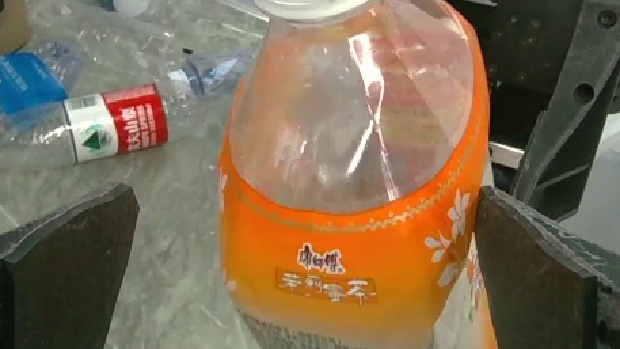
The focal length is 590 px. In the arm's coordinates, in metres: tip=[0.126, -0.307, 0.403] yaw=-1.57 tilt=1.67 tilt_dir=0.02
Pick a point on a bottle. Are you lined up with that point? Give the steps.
Bottle: at (353, 160)
Where the gripper would land if lowered vertically: (301, 196)
Gap right in the image ≈ 0.006 m
Gap up in the image ≈ -0.009 m (as if seen from straight overhead; perspective puts the point's pixel above the landing spot)
Image right, in the arm's axes = (cos(yaw), sin(yaw)) = (cos(-1.57), sin(-1.57)) = (0.001, -1.000)
Image up, in the arm's axes = (-sin(yaw), cos(yaw)) = (1.000, 0.001)
Move = gap right × image right + gap up × image up = 0.006 × (0.001, -1.000) + (-0.009) × (1.000, 0.001) = (-0.009, -0.006) m
Target = tip + move = (0.126, -0.307) + (-0.009, -0.006) = (0.117, -0.313) m
Distance to move = √((-0.009)² + (-0.006)²) = 0.011 m
Lined up (within 0.02 m)? 0.011 < 0.02, so yes
